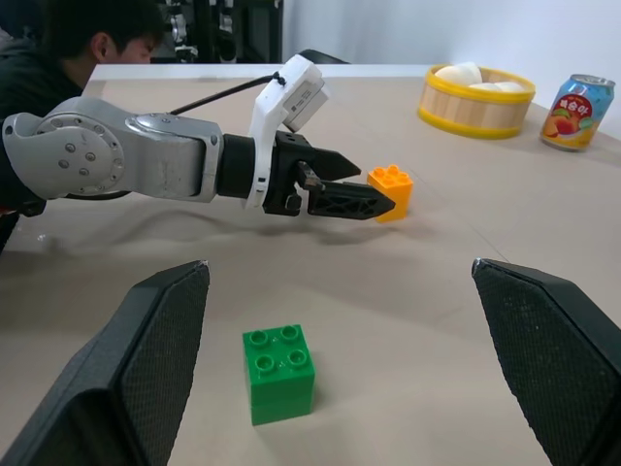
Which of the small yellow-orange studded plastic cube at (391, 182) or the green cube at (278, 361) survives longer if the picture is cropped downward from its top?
The green cube.
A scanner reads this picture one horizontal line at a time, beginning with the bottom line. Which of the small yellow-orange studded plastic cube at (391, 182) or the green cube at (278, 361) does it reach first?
The green cube.
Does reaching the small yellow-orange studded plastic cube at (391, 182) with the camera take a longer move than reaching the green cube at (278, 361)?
Yes.
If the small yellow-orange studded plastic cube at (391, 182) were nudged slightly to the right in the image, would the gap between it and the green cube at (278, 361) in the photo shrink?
No.
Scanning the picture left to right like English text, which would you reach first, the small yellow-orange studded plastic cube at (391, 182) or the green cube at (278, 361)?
The green cube.
